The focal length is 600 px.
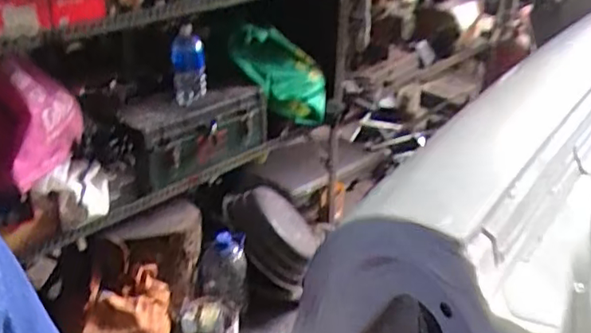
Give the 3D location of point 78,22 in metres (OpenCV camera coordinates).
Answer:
(-0.452, -0.300, 1.242)

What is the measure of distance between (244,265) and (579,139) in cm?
153.1

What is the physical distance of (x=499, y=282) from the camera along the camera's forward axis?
274mm

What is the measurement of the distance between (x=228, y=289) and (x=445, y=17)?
1436mm

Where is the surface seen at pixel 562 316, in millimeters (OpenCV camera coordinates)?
(119, 67, 265)

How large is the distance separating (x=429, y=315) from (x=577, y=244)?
0.091 metres

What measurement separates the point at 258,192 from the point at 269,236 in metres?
0.159

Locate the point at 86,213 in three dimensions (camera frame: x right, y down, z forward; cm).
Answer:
(-50.8, 11.5, 144.8)

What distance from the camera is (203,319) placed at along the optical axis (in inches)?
64.63

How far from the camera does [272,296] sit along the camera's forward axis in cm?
197.2

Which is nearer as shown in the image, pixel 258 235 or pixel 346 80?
pixel 258 235

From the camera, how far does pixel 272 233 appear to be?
74.94 inches

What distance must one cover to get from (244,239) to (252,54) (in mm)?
556

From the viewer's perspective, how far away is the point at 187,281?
1743mm

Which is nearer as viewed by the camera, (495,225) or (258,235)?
(495,225)

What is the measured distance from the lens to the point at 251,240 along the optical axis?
6.233ft

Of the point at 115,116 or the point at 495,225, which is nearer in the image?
the point at 495,225

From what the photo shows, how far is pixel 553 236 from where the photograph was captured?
1.008 ft

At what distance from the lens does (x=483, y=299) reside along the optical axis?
10.18 inches

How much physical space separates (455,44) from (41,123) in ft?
6.091

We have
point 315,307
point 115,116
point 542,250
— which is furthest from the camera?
point 115,116

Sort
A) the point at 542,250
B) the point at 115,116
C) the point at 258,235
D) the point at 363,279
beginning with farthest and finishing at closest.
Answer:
the point at 258,235 > the point at 115,116 > the point at 363,279 > the point at 542,250

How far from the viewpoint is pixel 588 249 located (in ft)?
0.995
